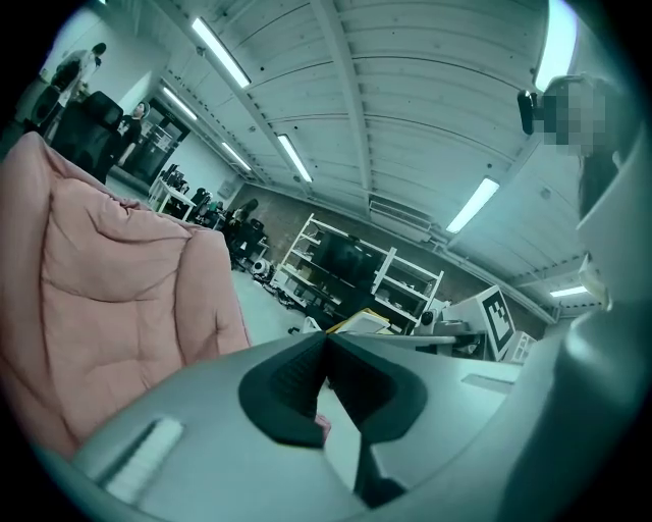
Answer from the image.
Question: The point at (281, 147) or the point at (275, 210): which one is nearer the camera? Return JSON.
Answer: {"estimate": "point at (281, 147)"}

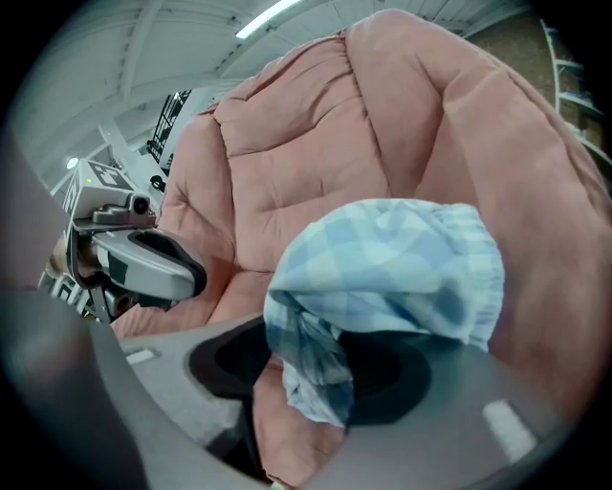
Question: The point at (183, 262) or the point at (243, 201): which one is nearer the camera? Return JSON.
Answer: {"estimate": "point at (183, 262)"}

